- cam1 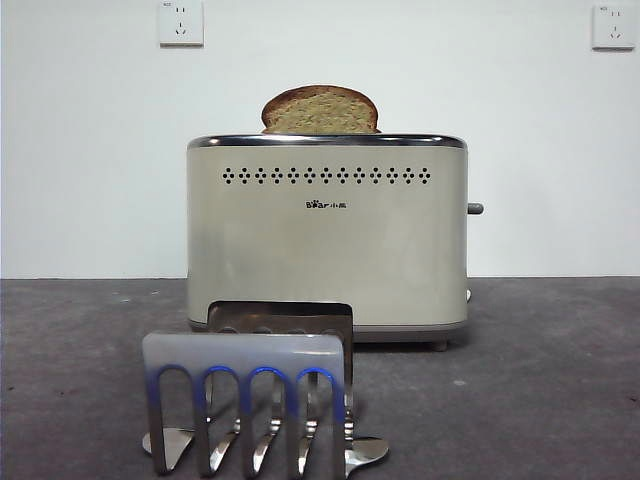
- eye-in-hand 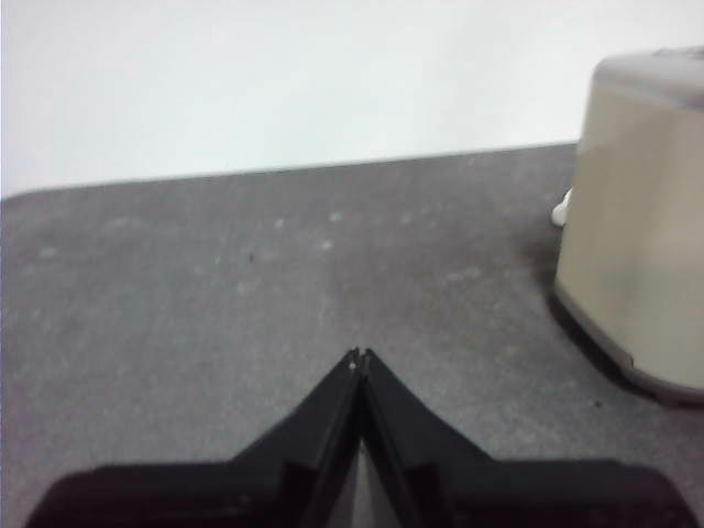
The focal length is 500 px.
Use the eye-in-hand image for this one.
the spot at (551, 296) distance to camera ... 41.3cm
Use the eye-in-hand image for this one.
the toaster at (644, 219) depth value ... 27.2cm
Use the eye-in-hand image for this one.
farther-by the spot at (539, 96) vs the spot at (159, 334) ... 37.2cm
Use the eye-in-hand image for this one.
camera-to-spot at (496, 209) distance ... 57.5cm
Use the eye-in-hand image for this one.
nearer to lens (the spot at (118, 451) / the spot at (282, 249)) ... The spot at (118, 451)
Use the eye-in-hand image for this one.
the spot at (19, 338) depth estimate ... 38.9cm
